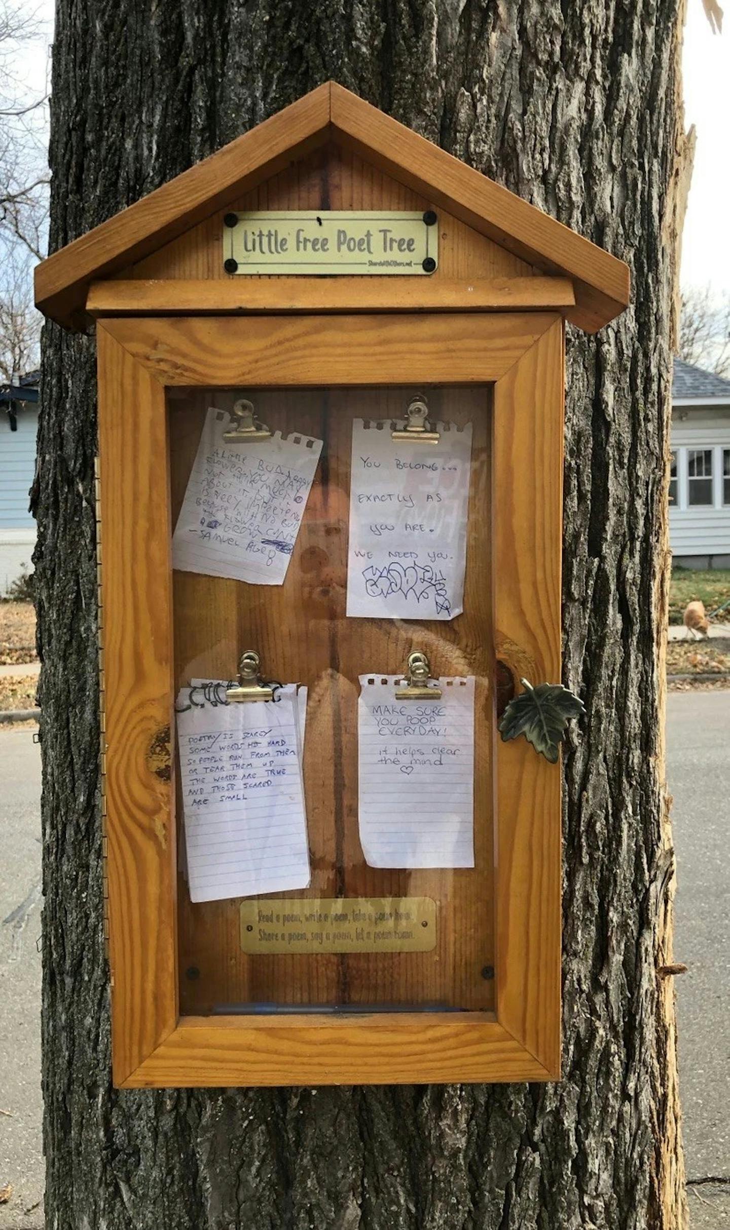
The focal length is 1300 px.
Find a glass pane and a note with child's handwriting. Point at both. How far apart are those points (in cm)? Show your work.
Glass pane: pixel (331, 657), depth ≈ 83.8 cm
Note with child's handwriting: pixel (244, 797), depth ≈ 83.9 cm
Gap in the image plane ≈ 10.7 cm
Depth gap = 83.9 - 83.8 = 0.1 cm
Straight-line distance = √(gap in the image plane² + depth gap²) = √(10.7² + 0.1²) = 10.7 cm
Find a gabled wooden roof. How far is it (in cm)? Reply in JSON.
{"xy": [375, 150], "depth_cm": 77.0}
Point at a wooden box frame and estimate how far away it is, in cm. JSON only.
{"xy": [153, 694], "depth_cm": 79.6}
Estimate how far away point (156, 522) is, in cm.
79.2
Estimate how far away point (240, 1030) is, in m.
0.810
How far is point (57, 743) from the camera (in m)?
0.976
